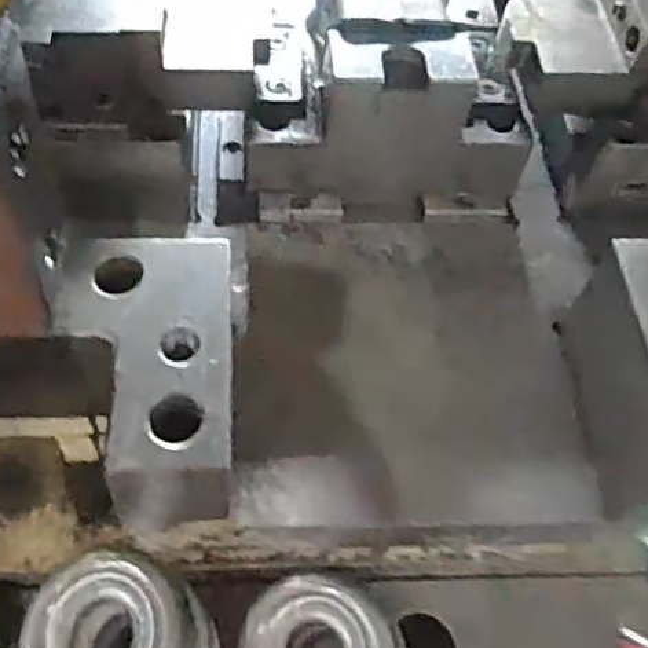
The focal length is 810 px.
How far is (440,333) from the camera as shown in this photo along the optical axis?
555 millimetres

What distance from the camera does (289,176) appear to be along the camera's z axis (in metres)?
0.58

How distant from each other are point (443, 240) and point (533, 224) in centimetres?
7.3

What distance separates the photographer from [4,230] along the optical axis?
225 mm

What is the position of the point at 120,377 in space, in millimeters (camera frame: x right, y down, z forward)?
(-103, 26, 408)

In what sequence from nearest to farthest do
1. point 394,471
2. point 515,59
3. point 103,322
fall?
point 103,322, point 394,471, point 515,59

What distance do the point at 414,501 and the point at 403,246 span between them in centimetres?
17.9

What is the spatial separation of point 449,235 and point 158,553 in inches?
11.49

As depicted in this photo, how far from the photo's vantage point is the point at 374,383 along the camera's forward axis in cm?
52.9

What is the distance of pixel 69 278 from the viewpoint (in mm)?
433

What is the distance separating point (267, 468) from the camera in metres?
0.50

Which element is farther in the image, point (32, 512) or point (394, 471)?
point (32, 512)

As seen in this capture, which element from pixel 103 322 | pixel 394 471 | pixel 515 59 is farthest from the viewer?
pixel 515 59

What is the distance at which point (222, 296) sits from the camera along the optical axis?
43.4 cm

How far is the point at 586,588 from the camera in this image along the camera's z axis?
1.885ft

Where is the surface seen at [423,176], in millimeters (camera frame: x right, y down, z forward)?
(72, -109, 588)

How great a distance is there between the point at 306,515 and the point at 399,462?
0.07 meters

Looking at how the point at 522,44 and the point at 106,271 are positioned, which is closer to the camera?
the point at 106,271

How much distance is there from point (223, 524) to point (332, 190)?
24.5 centimetres

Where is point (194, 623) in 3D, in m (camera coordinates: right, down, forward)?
(-0.081, 0.180, 0.521)

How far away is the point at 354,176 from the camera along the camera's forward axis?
58.5 cm

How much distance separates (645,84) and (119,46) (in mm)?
351
